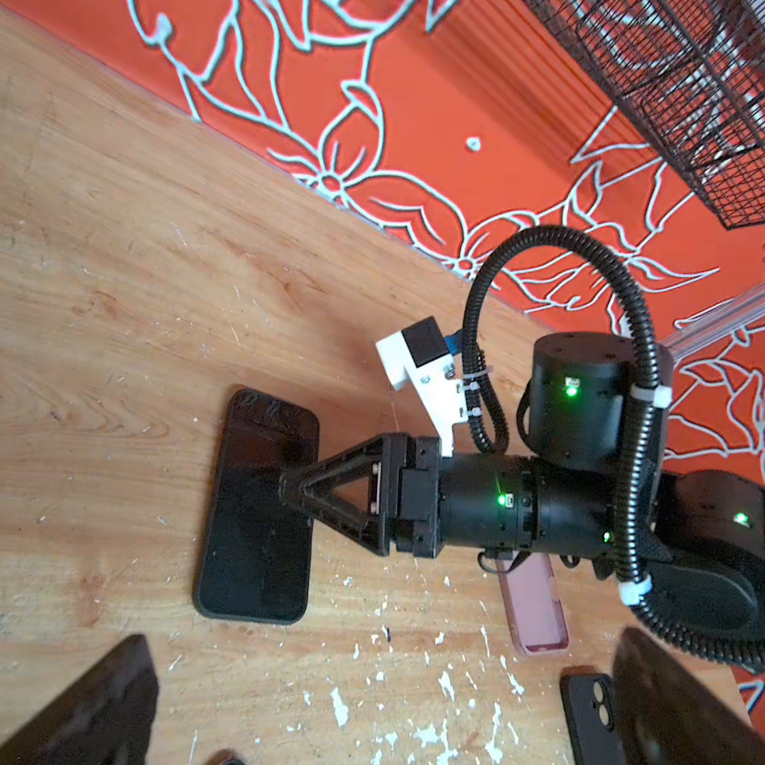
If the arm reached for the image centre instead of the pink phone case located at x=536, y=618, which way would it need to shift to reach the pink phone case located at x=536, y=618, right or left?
right
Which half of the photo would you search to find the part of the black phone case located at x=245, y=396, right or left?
left
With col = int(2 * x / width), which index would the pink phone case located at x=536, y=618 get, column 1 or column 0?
column 1
